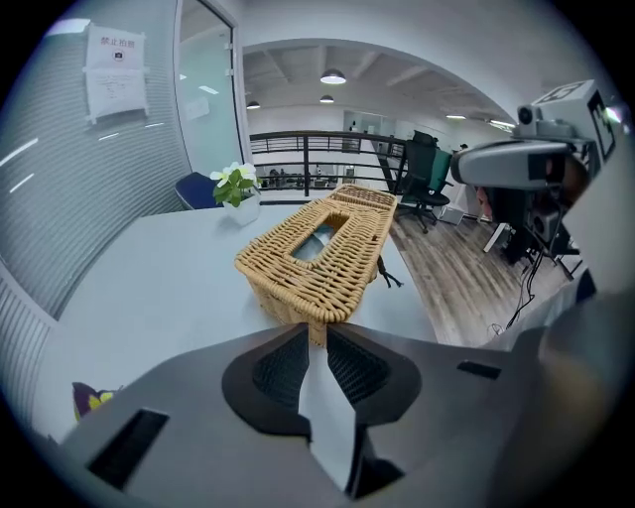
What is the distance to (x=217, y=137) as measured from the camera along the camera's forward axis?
1281 mm

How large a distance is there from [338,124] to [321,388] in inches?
225.53

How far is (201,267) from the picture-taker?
254mm

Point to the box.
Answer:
[319,253]

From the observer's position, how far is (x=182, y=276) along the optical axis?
23.5cm

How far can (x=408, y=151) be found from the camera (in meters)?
1.460

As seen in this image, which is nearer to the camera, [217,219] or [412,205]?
[217,219]

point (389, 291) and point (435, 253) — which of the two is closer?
point (389, 291)

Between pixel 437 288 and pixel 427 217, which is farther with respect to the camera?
pixel 427 217

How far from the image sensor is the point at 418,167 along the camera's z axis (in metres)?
1.479

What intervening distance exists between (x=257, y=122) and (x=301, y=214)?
542.1cm

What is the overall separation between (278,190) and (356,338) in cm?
267.0

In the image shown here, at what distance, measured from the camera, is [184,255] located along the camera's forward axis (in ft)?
0.906

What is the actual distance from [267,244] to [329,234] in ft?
0.320

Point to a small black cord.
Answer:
(388, 276)

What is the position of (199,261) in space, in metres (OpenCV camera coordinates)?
(-0.245, 0.022, 0.265)

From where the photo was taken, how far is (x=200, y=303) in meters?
0.200

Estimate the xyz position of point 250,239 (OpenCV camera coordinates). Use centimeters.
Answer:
(-15.0, -2.6, 31.8)

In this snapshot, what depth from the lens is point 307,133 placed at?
1.621 m
